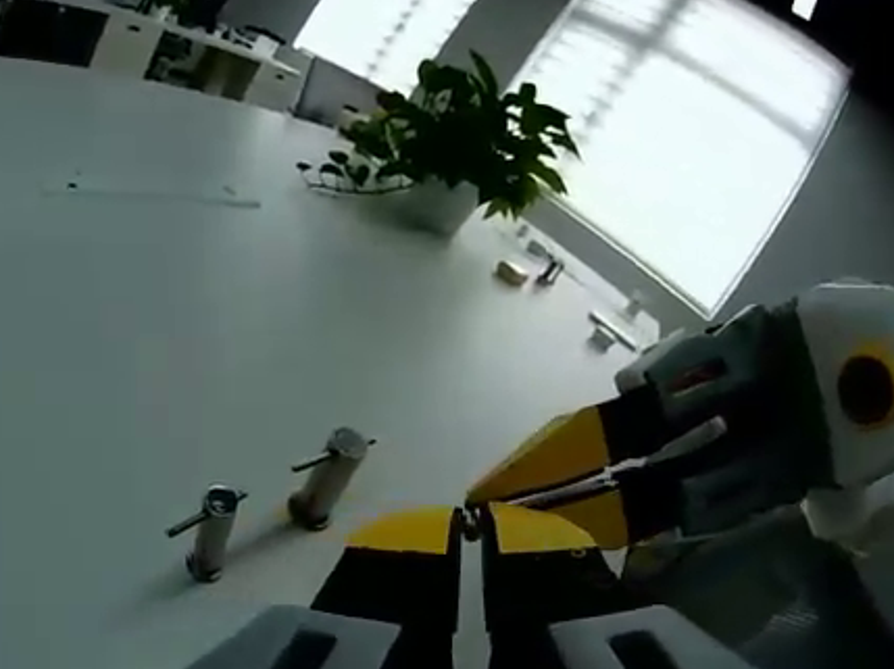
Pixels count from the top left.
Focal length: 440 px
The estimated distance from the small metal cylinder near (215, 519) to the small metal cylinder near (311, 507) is 8.3 centimetres.
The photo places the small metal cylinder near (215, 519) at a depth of 12.8 centimetres.
